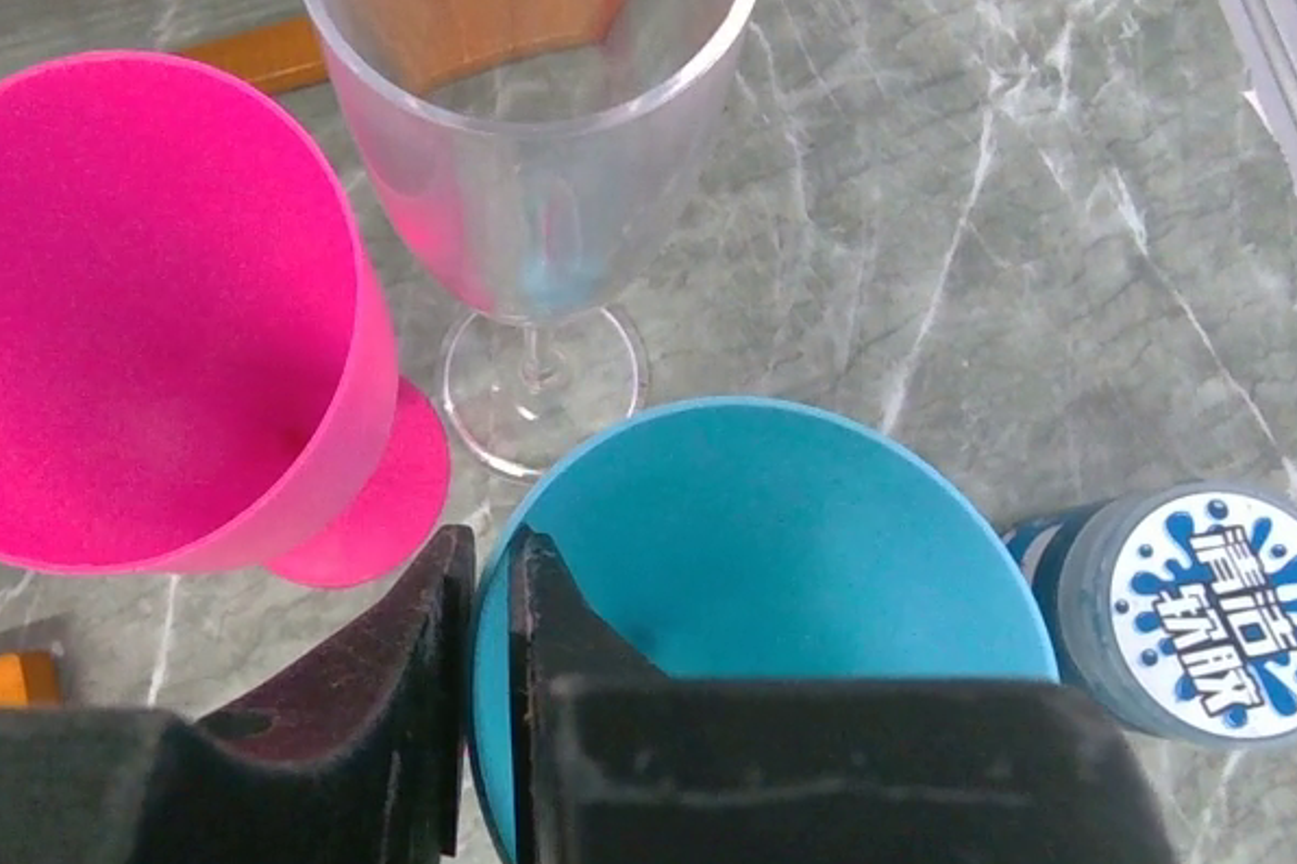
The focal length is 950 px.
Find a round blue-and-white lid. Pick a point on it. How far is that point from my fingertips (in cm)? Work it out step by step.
Where the fingertips would meet: pixel (496, 558), depth ≈ 14.9 cm
Round blue-and-white lid: pixel (1237, 595), depth ≈ 22.4 cm
Forward = object depth - fingertip depth = 22.4 - 14.9 = 7.5 cm
Right of the fingertips ≈ 17.5 cm
Down from the fingertips ≈ 1.9 cm
Distance = √(forward² + right² + down²) = √(7.5² + 17.5² + 1.9²) = 19.1 cm
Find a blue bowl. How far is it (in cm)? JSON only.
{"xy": [775, 547], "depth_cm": 16.5}
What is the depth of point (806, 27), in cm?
33.0
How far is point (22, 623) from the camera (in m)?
0.30
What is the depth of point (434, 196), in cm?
12.4
